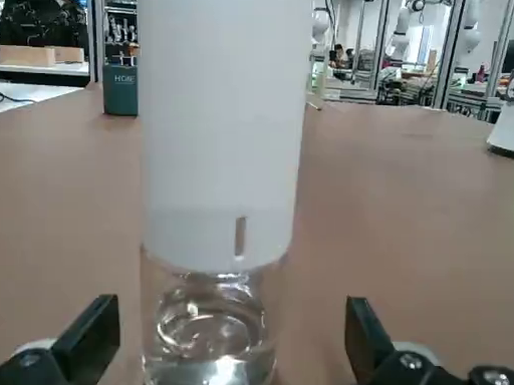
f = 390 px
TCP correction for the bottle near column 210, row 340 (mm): left by 9 / down by 13
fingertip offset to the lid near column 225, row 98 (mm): left by 1 / up by 78 / back by 25
